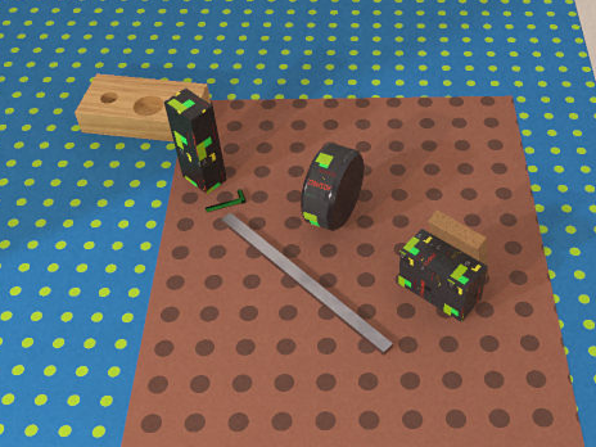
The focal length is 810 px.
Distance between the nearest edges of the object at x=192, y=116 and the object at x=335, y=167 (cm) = 11 cm
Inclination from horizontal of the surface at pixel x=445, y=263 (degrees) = 0 degrees
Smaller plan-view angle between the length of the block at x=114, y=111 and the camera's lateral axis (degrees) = 11 degrees
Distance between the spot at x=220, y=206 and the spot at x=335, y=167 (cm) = 15 cm
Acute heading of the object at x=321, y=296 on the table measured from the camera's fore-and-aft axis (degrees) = 39 degrees
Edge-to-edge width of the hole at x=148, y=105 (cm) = 3 cm
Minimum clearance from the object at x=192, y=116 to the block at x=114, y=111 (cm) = 3 cm
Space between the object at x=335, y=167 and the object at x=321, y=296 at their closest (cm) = 4 cm
